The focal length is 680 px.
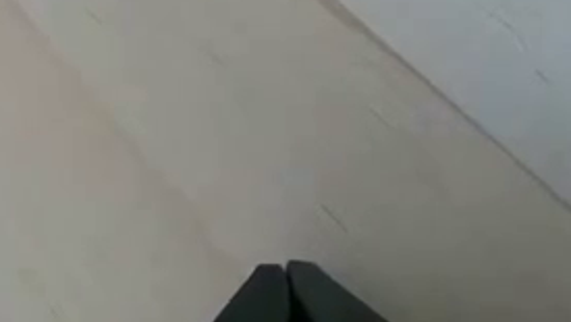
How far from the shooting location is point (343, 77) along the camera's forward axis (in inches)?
4.40

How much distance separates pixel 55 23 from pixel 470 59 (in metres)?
0.080

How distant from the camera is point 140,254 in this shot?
122 mm

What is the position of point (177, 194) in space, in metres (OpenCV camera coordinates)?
(-0.020, 0.006, 0.120)

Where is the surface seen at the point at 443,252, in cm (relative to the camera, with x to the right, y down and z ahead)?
(2.4, 1.4, 10.4)

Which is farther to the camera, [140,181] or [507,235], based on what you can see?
[140,181]

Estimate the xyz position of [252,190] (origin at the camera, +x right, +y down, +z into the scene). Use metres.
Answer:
(-0.006, 0.005, 0.115)

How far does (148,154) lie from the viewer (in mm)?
123

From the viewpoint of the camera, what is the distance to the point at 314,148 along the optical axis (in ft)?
0.368

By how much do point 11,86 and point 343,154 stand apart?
0.072 m

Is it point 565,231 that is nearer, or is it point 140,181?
point 565,231

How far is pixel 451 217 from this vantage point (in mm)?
104

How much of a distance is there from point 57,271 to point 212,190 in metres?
0.037

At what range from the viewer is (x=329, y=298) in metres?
0.090

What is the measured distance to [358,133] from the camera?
11.0cm

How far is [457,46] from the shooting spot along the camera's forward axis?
10.6 cm

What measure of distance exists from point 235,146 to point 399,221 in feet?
0.101

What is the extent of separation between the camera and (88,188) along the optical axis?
4.99 inches

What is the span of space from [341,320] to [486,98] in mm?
43

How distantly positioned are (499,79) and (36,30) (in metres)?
0.089
